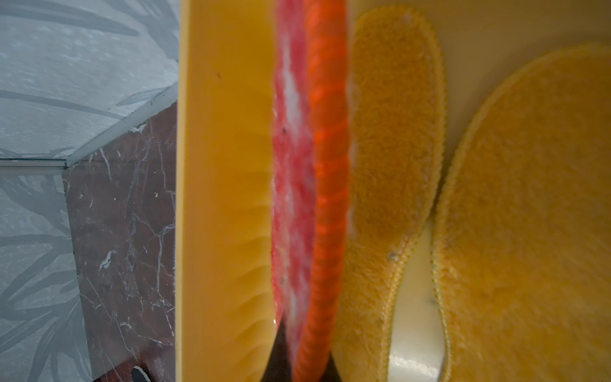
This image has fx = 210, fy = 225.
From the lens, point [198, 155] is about 0.108 m away.
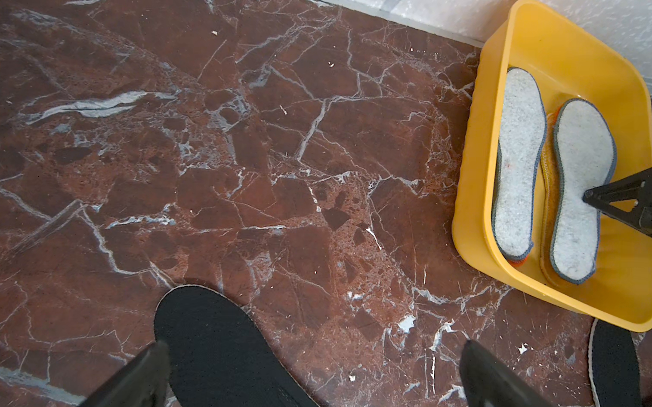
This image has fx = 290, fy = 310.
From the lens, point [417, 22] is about 0.427 m away.
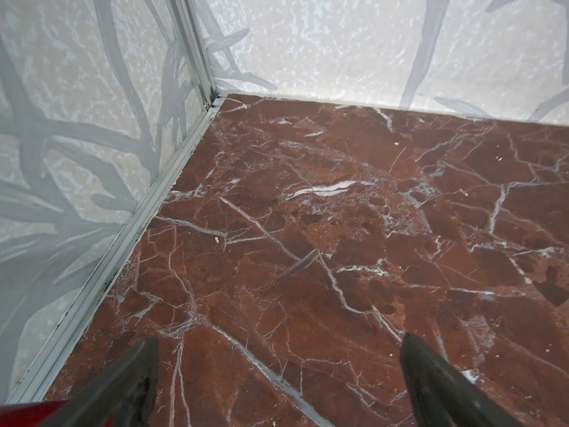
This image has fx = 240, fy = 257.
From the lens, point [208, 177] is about 0.352 m away.
